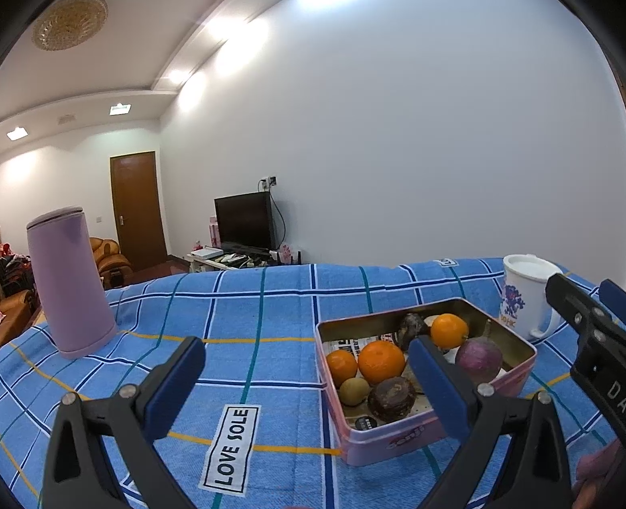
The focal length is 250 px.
### What's the camera's distance to the cloth near (253,307) (centimetres)? Leave out the unit.
34.4

### the depth at pixel (469,428) (centimetres)? Leave out the unit.
4.9

### Depth estimate for pixel (139,253), please. Answer in centimetres. Leave out the unit.
353.4

### How far is it from the cloth near (253,307) over to pixel (258,210) (centimetres)? Leave out the unit.
156.1

### Compared with pixel (294,430), is pixel (157,165) farther from the camera? Reply YES or NO.
YES

### Which has the lower depth value, pixel (399,291) or pixel (356,224)?
pixel (399,291)

